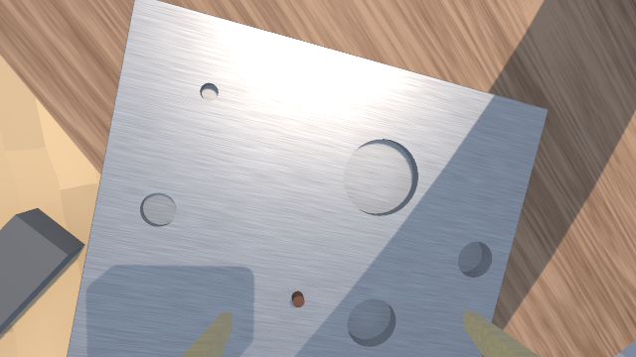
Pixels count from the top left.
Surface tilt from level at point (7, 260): 0°
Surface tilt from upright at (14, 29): 90°
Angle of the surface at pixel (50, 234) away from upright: 1°
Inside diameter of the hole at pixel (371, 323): 3 centimetres
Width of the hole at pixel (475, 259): 2 centimetres
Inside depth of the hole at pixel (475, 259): 1 centimetre
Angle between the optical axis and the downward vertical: 11°
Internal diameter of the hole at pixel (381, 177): 4 centimetres
